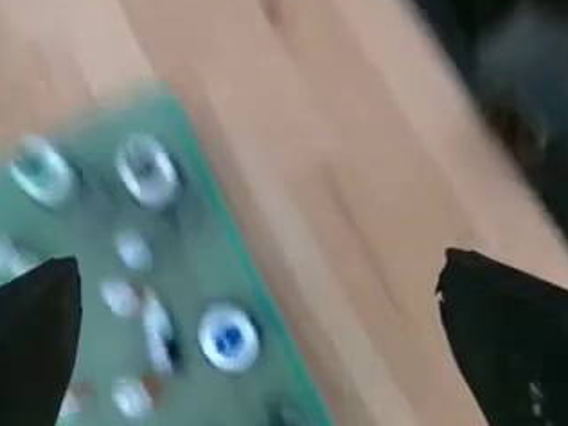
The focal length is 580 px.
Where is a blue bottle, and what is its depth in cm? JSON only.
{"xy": [229, 337], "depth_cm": 37.0}
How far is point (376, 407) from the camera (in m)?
0.356
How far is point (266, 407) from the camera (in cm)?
36.1
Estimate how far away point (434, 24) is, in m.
0.399
